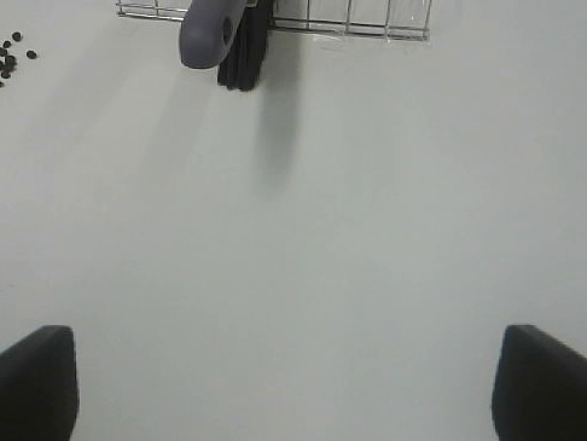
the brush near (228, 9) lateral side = left
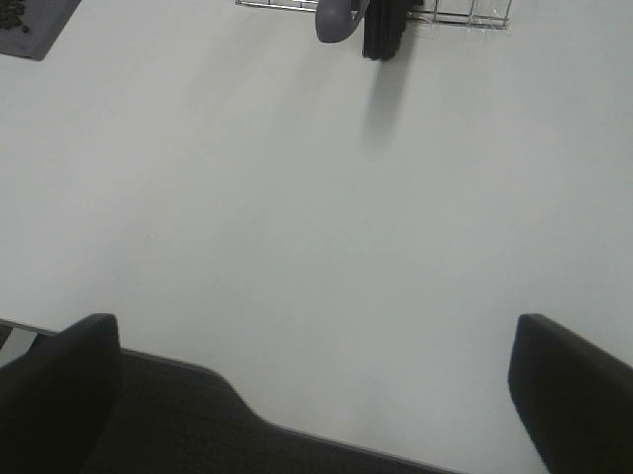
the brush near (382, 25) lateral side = right
